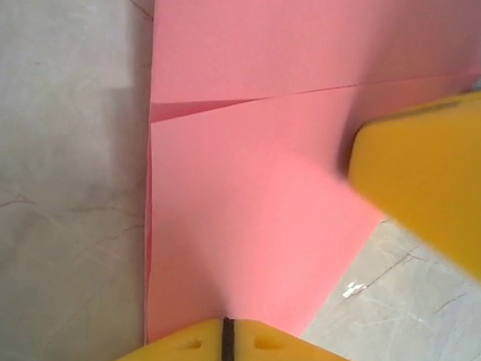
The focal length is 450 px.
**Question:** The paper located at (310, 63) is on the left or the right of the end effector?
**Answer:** My answer: right.

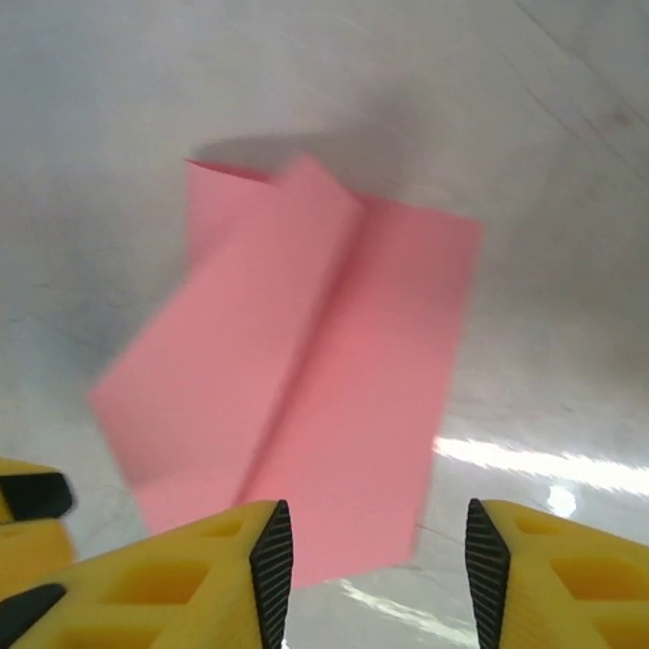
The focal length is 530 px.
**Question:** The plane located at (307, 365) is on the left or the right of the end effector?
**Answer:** My answer: left.

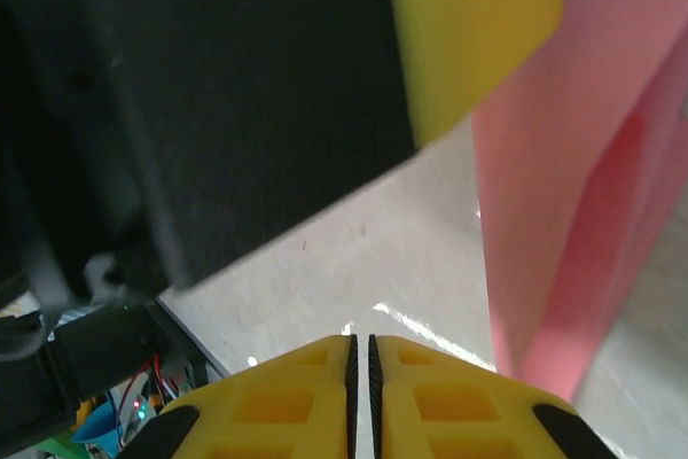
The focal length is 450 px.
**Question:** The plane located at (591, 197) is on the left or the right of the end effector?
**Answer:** My answer: right.

